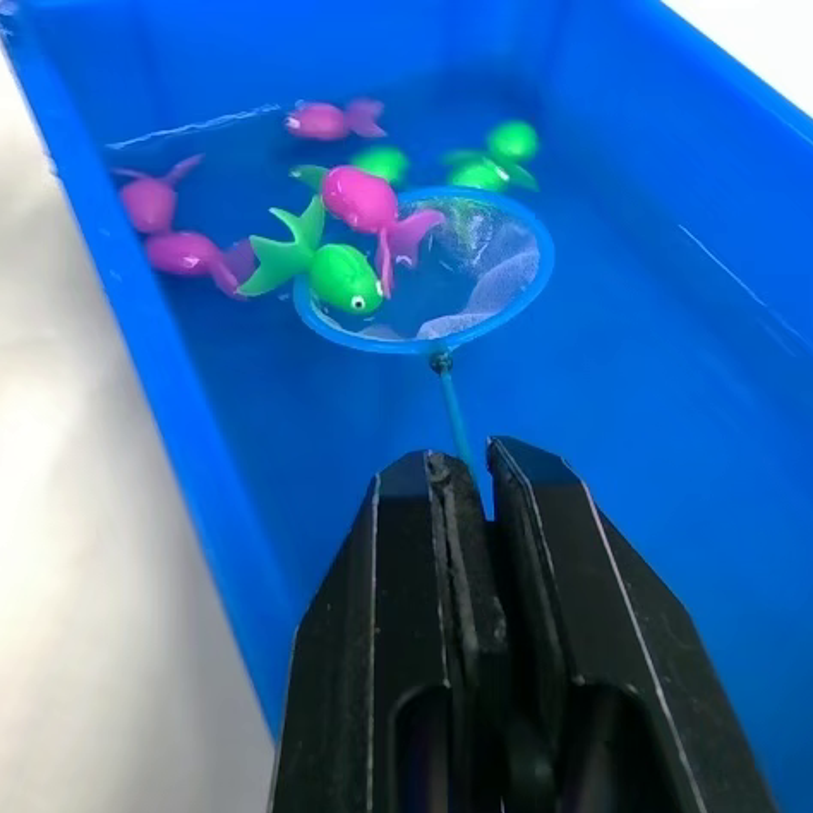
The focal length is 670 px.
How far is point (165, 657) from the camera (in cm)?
15.4
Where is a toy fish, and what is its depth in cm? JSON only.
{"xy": [342, 275], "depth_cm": 18.1}
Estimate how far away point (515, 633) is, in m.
0.066
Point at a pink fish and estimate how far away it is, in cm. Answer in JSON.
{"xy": [361, 196], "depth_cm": 19.1}
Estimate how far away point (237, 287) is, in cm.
22.6
